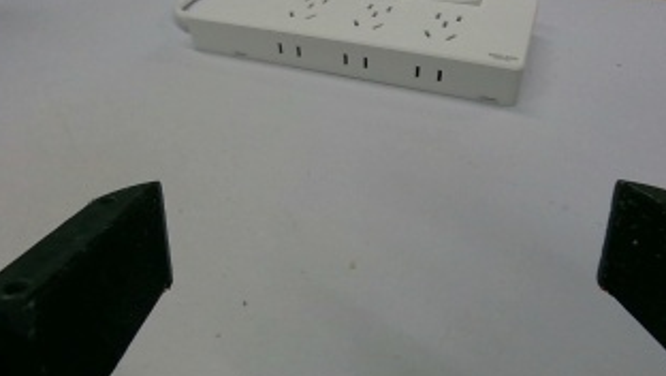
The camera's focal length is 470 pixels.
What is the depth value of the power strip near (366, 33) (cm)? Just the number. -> 26.6
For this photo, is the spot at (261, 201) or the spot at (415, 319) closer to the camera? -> spot at (415, 319)
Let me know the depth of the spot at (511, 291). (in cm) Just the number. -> 17.4
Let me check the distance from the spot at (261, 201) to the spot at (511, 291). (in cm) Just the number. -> 11.2
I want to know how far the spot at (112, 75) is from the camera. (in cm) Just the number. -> 30.0
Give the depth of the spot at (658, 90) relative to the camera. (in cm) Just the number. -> 25.1
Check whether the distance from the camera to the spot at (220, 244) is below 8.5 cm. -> No.
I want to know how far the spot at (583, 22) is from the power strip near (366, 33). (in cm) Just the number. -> 15.9
